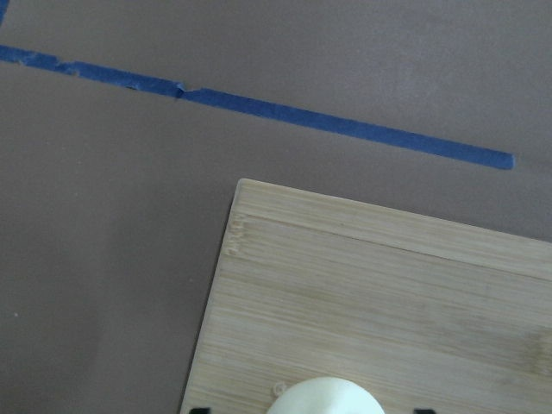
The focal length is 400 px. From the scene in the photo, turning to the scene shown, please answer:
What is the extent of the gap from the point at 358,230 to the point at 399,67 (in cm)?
10.4

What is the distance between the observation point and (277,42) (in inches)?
9.52

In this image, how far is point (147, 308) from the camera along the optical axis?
8.62 inches

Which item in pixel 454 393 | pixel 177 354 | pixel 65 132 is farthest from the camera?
pixel 65 132

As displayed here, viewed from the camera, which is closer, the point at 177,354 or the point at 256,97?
the point at 177,354

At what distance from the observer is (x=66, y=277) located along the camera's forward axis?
0.732 ft

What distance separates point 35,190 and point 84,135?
0.042m

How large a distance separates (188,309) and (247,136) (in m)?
0.103

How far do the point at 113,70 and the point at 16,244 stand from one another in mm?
116

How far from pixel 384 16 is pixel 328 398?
0.705 feet

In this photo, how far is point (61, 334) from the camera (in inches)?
8.59

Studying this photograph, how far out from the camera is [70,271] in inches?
8.80

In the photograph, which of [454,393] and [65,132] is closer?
[454,393]

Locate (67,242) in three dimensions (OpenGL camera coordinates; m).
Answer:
(-0.119, -0.021, -0.226)

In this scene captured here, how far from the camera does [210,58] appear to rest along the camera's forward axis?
24.1cm

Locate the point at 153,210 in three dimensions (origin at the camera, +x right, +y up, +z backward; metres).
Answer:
(-0.070, -0.002, -0.228)

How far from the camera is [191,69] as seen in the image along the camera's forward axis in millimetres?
240

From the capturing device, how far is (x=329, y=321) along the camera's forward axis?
20.0cm

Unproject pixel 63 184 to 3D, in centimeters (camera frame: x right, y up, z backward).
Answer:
(-12.4, 1.3, -23.2)

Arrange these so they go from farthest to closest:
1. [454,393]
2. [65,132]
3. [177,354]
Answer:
[65,132] → [177,354] → [454,393]

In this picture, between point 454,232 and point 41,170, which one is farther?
point 41,170

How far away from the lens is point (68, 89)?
0.240m

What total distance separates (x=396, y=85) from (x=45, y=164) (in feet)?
0.694
